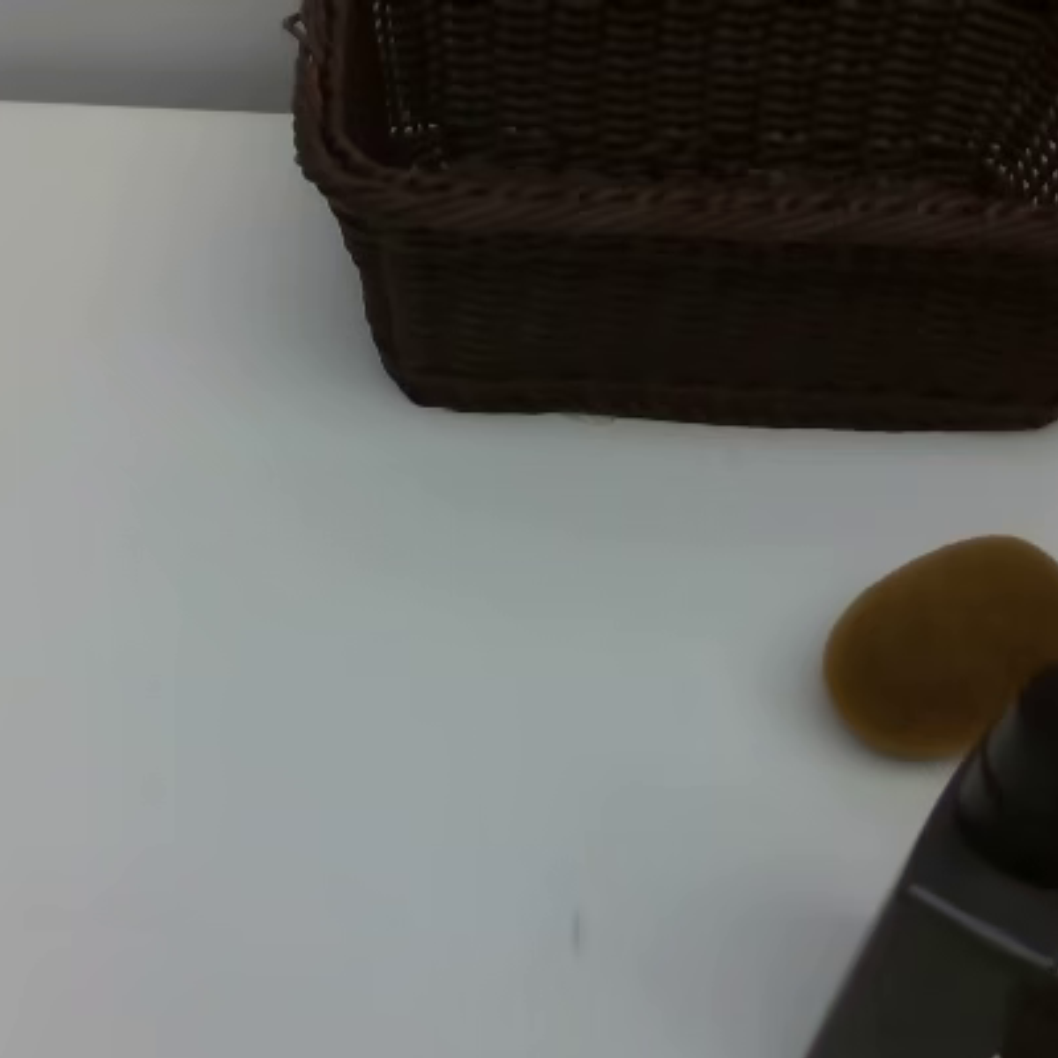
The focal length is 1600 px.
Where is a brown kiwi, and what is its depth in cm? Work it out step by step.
Position in the image: (953, 649)
Edges: (847, 731), (1045, 556)
Apparent span = √((1045 - 847)² + (731 - 556)²) = 264 px
Physical span ≈ 7.9 cm
Distance from the camera = focal length × physical span / apparent span = 1600 × 7.9 / 264 = 47.9 cm
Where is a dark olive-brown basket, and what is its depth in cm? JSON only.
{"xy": [728, 318], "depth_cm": 56.3}
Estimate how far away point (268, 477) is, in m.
0.59
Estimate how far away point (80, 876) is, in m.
0.47
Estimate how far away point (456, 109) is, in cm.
71.2
